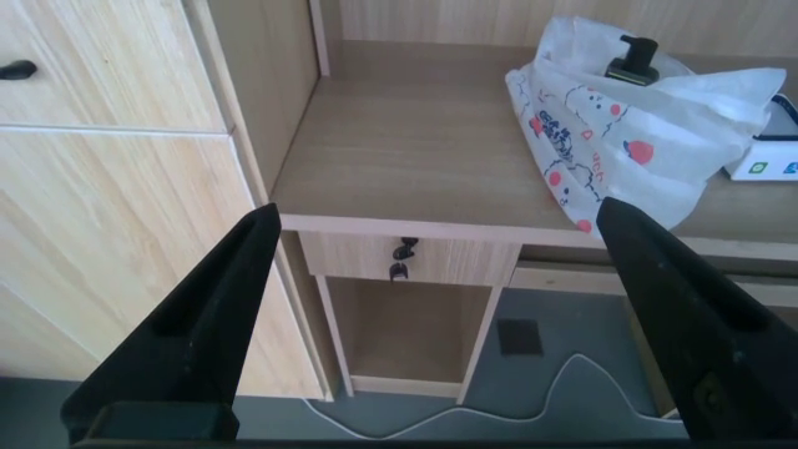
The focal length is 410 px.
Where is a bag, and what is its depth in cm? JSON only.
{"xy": [630, 142], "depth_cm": 39.4}
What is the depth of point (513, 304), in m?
1.151
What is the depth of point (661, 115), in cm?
37.8
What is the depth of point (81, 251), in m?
0.547
